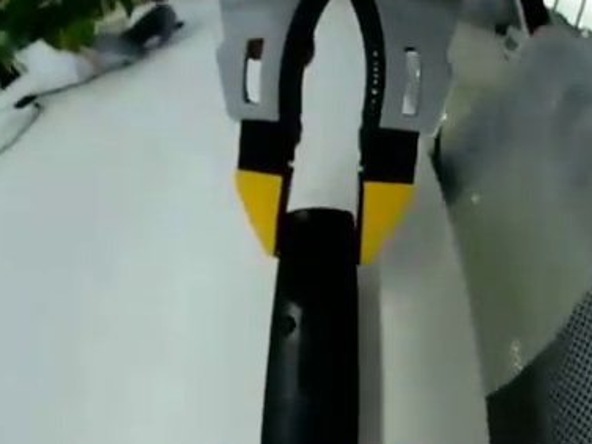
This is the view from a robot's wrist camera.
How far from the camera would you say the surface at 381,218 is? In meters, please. That's 0.150 m.
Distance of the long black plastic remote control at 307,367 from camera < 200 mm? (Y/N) Y.
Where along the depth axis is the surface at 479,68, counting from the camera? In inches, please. Estimated at 73.3 in.
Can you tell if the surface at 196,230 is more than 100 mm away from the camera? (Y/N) Y.
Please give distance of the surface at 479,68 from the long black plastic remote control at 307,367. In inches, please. About 95.1 in.
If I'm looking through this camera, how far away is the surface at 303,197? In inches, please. 9.3 in or so.
